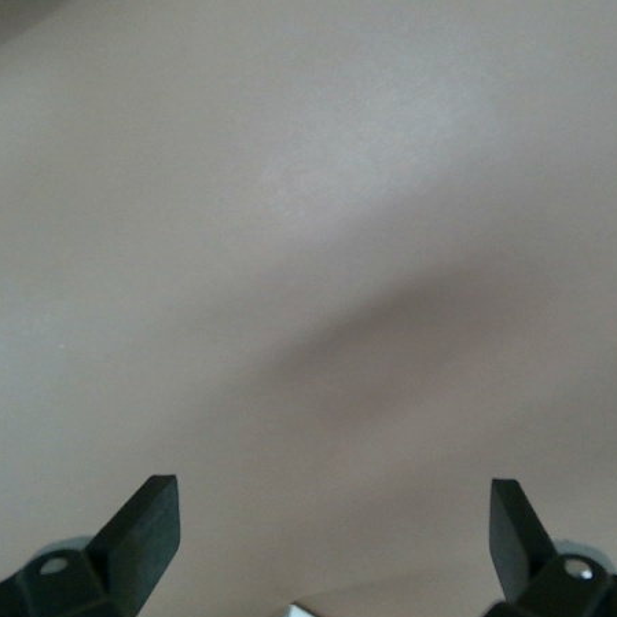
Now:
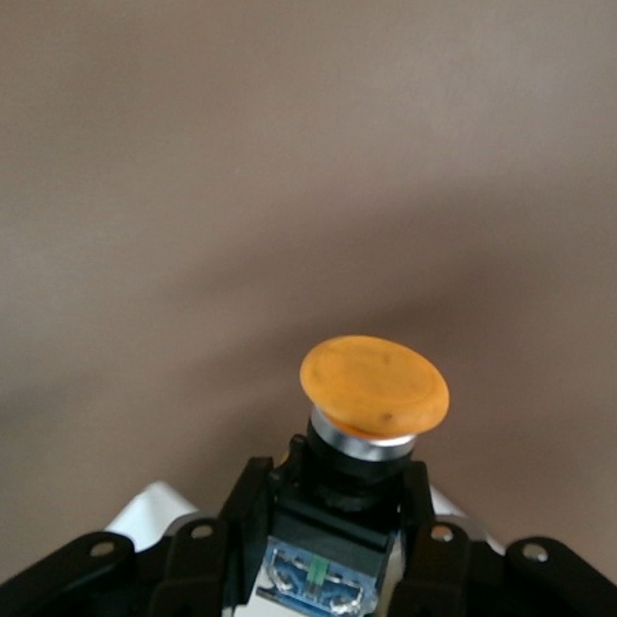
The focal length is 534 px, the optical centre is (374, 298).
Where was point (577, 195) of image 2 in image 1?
[381, 333]
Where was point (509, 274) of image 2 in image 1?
[335, 411]
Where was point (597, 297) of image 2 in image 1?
[420, 420]
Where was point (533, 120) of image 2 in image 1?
[326, 273]
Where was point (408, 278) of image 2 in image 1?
[244, 427]
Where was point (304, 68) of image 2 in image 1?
[108, 253]
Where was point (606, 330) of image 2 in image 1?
[436, 448]
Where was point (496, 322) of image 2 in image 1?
[334, 455]
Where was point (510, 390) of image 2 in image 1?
[361, 516]
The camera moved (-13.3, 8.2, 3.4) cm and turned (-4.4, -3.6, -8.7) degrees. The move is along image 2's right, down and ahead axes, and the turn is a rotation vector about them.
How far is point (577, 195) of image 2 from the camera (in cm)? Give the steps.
Same point in image 1: (381, 333)
Lens distortion: small
With the camera's turn undone = (381, 333) rotated by (4.4, 3.6, 8.7) degrees = (412, 295)
Parallax in x = 412 - 577 = -165 px
Pixels from centre = 412 - 374 = 38 px
Depth = (focal length * move right - pixels from centre * move ahead) / parallax = (534 * (-13.3) - 38 * 3.4) / (-165) = (-7102.2 - 129.2) / (-165) = -7231.4 / (-165) = 43.8 cm
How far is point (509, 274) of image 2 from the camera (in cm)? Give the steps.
Same point in image 1: (335, 411)
Lens distortion: small
With the camera's turn undone = (335, 411) rotated by (4.4, 3.6, 8.7) degrees = (356, 364)
Parallax in x = 356 - 509 = -153 px
Pixels from centre = 356 - 374 = -18 px
Depth = (focal length * move right - pixels from centre * move ahead) / parallax = (534 * (-13.3) - (-18) * 3.4) / (-153) = (-7102.2 - (-61.2)) / (-153) = -7041 / (-153) = 46.0 cm
